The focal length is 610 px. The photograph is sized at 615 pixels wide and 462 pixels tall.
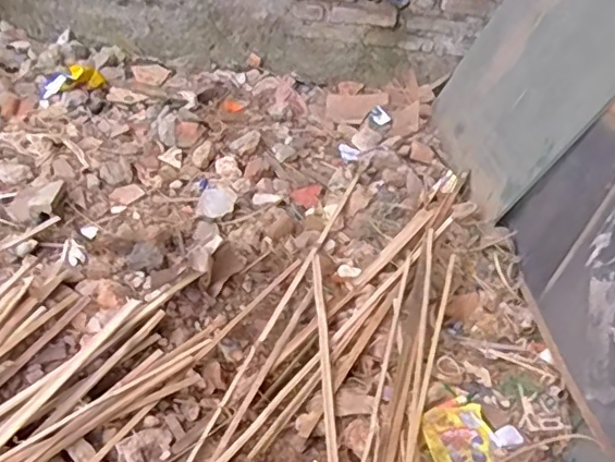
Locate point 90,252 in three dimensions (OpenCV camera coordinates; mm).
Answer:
(-475, 46, 1282)

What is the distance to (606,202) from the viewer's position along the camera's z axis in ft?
3.88

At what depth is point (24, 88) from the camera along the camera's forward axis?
184.1cm

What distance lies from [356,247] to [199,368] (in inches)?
20.37

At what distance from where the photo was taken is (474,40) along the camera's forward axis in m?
1.94

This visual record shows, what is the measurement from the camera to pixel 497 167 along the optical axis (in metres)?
1.59

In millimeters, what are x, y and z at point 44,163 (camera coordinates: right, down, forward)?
(-693, -177, 1539)

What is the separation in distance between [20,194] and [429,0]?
4.418 ft

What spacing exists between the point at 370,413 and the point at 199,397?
0.30 m

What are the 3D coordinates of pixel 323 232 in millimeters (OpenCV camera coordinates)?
(36, 6, 1486)

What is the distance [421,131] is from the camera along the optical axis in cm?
192.9

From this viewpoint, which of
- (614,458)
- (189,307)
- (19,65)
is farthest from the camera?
(19,65)

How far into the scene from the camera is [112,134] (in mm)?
1700

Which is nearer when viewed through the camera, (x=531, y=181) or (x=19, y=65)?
(x=531, y=181)

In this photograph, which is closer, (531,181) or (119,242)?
(119,242)

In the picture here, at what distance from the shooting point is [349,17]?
2014mm

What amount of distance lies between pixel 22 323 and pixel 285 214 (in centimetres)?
68.9

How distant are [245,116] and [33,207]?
31.02 inches

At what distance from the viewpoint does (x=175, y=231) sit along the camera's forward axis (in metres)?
1.38

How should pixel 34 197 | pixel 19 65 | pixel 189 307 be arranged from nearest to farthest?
pixel 189 307 → pixel 34 197 → pixel 19 65

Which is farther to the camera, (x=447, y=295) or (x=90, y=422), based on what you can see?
(x=447, y=295)

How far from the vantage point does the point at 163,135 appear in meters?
1.69

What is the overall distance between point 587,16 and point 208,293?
105.5cm
